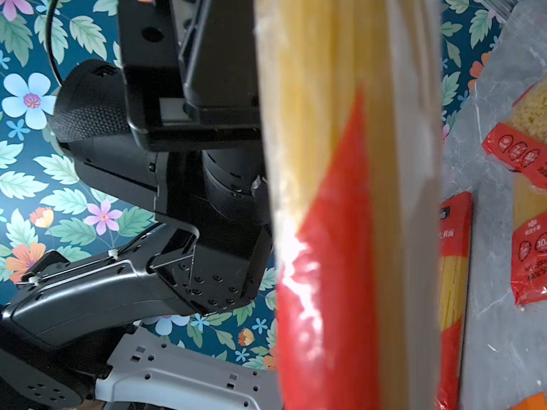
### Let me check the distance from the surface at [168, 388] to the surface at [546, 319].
~15.6 inches

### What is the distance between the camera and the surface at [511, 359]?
~10.8 inches

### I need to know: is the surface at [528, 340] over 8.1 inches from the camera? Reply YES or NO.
YES

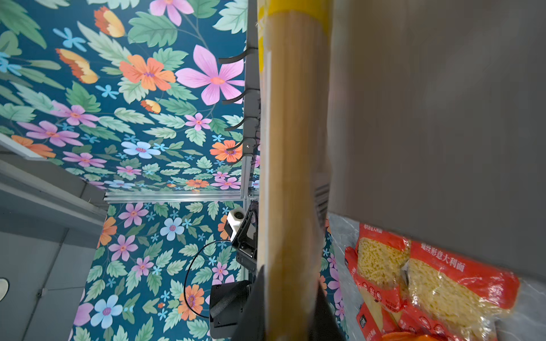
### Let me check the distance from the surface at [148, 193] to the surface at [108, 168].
~8.9 inches

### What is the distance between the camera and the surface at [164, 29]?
~11.3 inches

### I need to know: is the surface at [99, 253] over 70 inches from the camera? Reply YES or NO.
NO

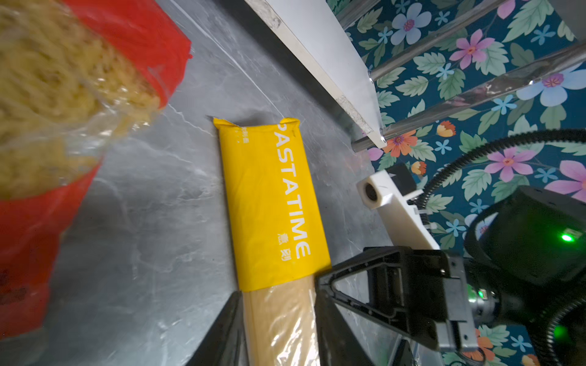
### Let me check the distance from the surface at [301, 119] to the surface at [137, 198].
~10.1 inches

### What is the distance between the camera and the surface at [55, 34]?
~3.8 inches

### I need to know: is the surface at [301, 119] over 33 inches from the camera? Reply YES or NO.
NO

